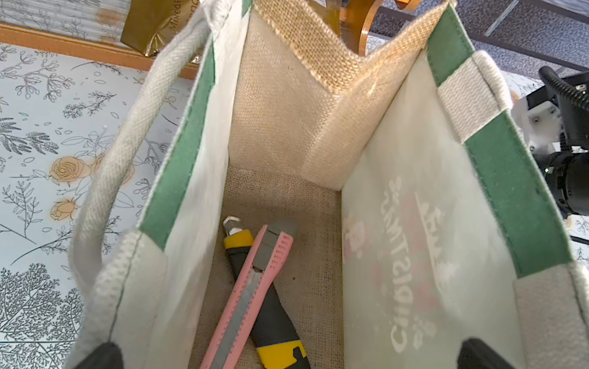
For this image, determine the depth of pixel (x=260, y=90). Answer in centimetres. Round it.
About 26 centimetres

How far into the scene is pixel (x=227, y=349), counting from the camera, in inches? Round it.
About 11 inches

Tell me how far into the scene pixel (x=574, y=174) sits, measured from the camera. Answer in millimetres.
About 318 millimetres

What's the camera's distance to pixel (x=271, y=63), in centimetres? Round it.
About 23 centimetres

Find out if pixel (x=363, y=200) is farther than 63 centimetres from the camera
No

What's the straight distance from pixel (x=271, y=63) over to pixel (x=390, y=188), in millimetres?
About 129 millimetres

